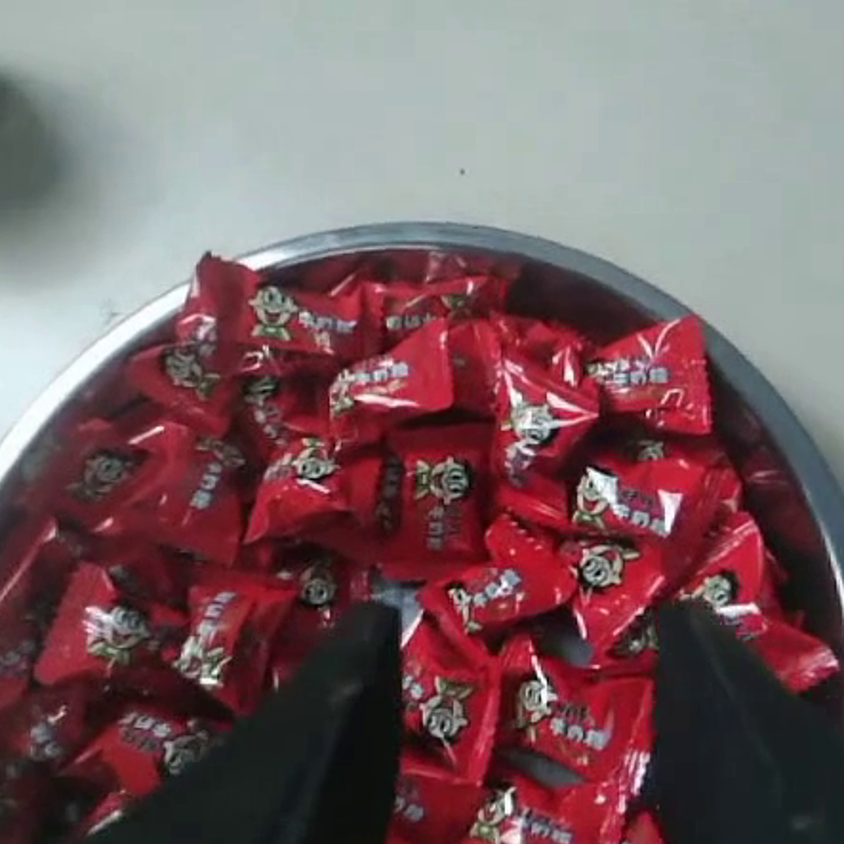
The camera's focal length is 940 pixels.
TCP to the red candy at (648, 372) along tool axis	0.12 m.
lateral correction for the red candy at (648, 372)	Right.
